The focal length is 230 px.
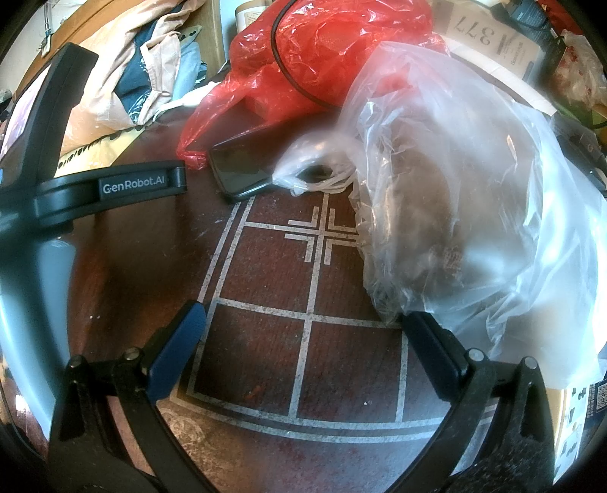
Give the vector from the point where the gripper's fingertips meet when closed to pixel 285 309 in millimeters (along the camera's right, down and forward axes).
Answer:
(-9, -1, -8)

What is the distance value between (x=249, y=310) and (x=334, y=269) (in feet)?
0.176

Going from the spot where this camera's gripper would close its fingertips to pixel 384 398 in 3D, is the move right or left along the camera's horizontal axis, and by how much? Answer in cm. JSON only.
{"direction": "right", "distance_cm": 4.1}

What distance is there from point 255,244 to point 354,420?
0.116 meters

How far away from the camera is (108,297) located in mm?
118

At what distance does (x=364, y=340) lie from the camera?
0.111 metres

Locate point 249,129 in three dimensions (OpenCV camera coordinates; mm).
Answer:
(-51, -115, 213)

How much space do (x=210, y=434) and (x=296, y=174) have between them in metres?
0.172

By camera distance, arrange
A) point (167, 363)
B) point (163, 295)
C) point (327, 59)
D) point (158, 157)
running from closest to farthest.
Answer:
point (167, 363), point (163, 295), point (327, 59), point (158, 157)

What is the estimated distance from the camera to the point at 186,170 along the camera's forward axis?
190 mm

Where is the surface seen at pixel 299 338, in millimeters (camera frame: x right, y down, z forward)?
(0, 49, 112)

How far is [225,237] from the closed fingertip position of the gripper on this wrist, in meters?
0.066

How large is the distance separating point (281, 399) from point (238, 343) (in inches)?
1.44

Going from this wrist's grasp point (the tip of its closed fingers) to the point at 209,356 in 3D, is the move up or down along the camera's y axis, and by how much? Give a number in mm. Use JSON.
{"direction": "down", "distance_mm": 22}

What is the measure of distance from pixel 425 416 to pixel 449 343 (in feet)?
0.172

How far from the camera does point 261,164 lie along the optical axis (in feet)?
0.588

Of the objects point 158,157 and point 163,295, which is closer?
point 163,295

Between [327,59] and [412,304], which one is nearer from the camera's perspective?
[412,304]

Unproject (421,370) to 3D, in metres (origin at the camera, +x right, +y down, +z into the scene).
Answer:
(0.065, 0.068, 0.098)

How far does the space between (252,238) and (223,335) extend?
63 millimetres

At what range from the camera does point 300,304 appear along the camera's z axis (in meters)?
0.123

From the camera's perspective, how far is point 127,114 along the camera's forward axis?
239 mm

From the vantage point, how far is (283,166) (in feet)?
0.534

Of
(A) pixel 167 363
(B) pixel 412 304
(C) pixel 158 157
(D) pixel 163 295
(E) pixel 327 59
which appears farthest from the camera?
(C) pixel 158 157

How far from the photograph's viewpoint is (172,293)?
0.124m

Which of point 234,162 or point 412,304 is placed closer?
point 412,304

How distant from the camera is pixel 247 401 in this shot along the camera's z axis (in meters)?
0.092
